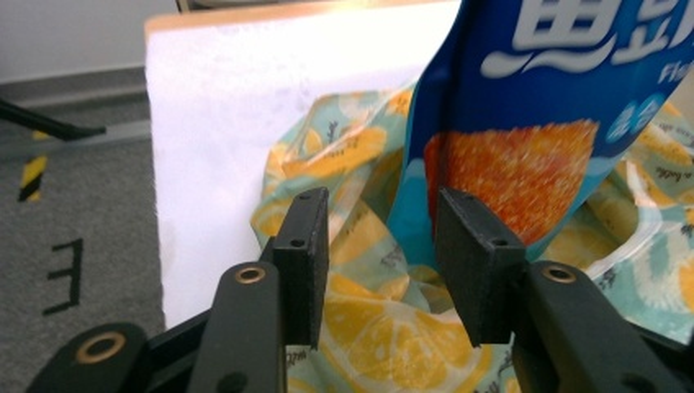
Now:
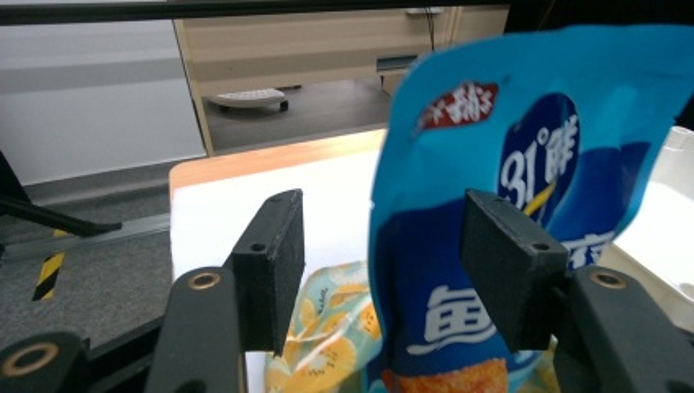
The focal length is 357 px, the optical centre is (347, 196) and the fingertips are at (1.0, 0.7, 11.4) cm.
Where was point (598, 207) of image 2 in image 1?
out of view
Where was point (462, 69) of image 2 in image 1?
out of view
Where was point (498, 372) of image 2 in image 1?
[581, 150]
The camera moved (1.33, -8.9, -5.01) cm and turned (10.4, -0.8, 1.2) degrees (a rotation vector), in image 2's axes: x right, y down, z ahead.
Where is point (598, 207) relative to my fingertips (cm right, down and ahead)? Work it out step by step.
Same point in image 1: out of view, so can't triangulate
Depth by eye ~ 18.2 cm
Right of the camera = (x - centre x) * depth / focal length = (598 - 347) * 18.2 / 357 = 12.8 cm
Down from the camera = (y - centre y) * depth / focal length = (207 - 196) * 18.2 / 357 = 0.6 cm
Offset = (right, down, depth) - fingertips = (12.8, 0.6, 18.2) - (1.0, 0.7, 11.4) = (11.8, -0.1, 6.8) cm
Would closing now pinch that exact spot? no
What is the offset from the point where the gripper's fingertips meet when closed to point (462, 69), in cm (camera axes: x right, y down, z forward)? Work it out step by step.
Same point in image 1: out of view, so can't triangulate
Depth by eye ~ 12.0 cm
Right of the camera = (x - centre x) * depth / focal length = (462 - 347) * 12.0 / 357 = 3.9 cm
Down from the camera = (y - centre y) * depth / focal length = (69 - 196) * 12.0 / 357 = -4.3 cm
Offset = (right, down, depth) - fingertips = (3.9, -4.3, 12.0) - (1.0, 0.7, 11.4) = (2.9, -5.0, 0.6) cm
Would closing now pinch that exact spot? no
